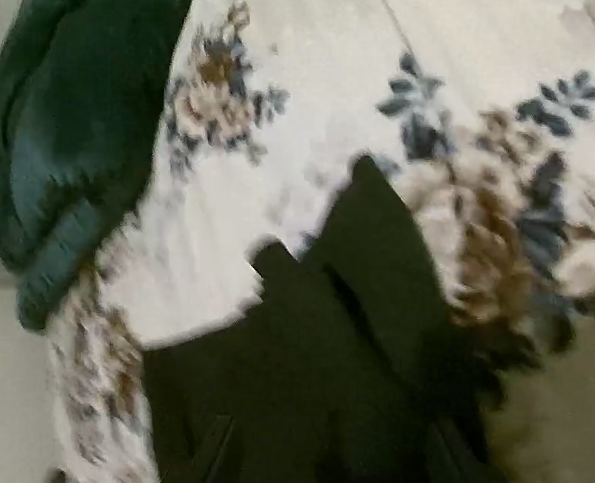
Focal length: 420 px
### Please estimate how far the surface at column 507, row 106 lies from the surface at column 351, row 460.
13.2 cm.

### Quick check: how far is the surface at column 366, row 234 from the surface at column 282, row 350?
6.4 cm.

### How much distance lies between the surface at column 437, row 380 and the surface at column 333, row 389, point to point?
4.5 cm.

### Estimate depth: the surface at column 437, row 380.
11.4 cm.

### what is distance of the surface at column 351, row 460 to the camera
13.4 cm.

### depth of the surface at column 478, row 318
10.8 cm.

